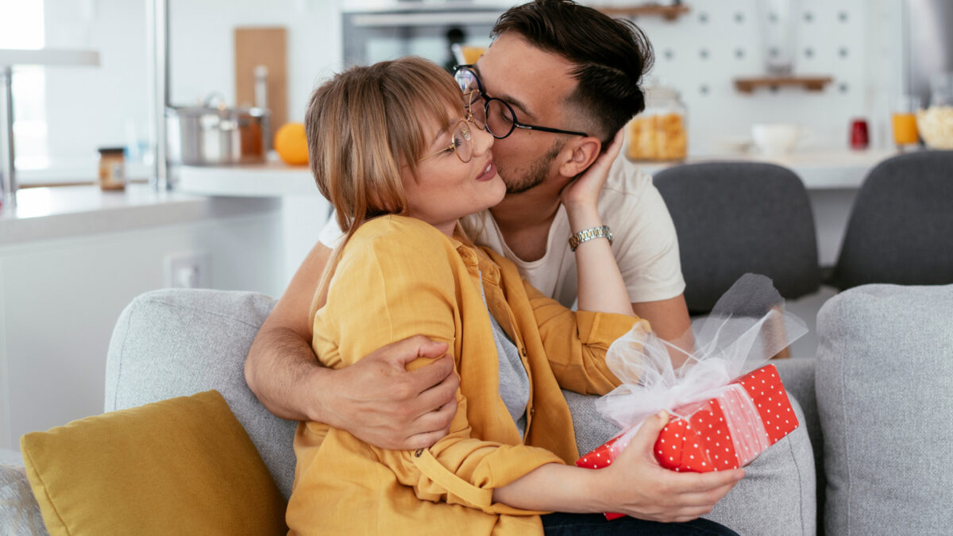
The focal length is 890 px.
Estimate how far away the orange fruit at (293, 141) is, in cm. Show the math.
Endpoints: (290, 122), (291, 166)
True span: about 13.5 cm
Span in pixels = sqrt((291 - 290)^2 + (166 - 122)^2) = 44 px
Distance = focal length * true span / span in pixels = 890 * 13.5 / 44 = 273.1 cm
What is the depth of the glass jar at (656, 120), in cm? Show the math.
Endpoints: (657, 83), (657, 163)
True span: about 25.0 cm
Span in pixels = 163 - 83 = 80 px
Distance = focal length * true span / span in pixels = 890 * 25.0 / 80 = 278.1 cm
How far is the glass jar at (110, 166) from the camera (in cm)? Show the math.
Endpoints: (111, 147), (112, 191)
True span: about 13.3 cm
Span in pixels = sqrt((112 - 111)^2 + (191 - 147)^2) = 44 px
Distance = focal length * true span / span in pixels = 890 * 13.3 / 44 = 269.0 cm
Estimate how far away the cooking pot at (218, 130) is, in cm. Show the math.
Endpoints: (167, 134), (270, 134)
True span: about 31.5 cm
Span in pixels = 270 - 167 = 103 px
Distance = focal length * true span / span in pixels = 890 * 31.5 / 103 = 272.2 cm
